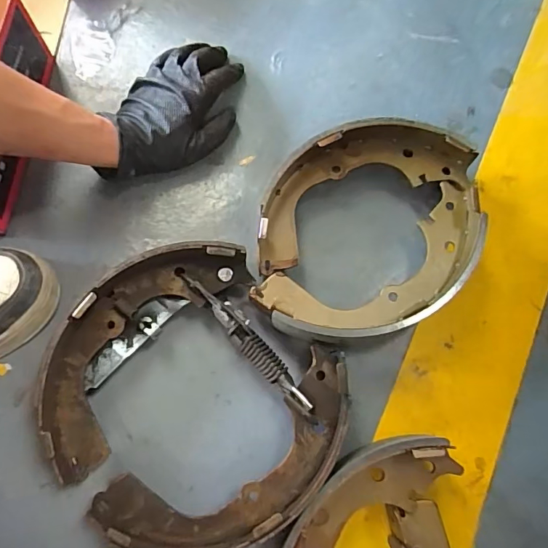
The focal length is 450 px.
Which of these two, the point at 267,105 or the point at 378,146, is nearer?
the point at 378,146

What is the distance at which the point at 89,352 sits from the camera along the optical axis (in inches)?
15.55

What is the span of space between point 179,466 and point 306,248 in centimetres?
23.7

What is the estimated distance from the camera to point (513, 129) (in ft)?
1.643

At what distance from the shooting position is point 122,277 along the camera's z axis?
1.360ft

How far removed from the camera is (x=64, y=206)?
1.561ft

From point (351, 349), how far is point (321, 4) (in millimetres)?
419

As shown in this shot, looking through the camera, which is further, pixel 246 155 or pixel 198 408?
pixel 246 155

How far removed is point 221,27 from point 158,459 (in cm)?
48.4

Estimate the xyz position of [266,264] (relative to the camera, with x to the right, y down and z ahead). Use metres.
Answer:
(-0.007, -0.009, 0.425)

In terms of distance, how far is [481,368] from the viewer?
425 mm

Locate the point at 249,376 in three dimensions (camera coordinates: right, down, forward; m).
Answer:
(-0.023, 0.096, 0.423)

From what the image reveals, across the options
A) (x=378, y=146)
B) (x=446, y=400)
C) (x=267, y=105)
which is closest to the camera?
(x=446, y=400)

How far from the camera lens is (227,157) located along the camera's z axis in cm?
49.2

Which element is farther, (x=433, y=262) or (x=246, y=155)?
(x=246, y=155)

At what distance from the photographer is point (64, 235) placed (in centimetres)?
46.3

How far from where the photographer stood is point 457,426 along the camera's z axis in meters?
0.407

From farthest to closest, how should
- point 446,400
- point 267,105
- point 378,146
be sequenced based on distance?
point 267,105 → point 378,146 → point 446,400

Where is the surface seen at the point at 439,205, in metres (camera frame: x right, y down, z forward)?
(0.163, -0.068, 0.443)

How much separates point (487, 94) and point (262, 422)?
43.9 centimetres

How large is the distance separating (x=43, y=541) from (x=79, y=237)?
27.8 cm

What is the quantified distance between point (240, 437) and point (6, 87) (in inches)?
13.70

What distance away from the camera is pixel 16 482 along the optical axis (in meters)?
0.393
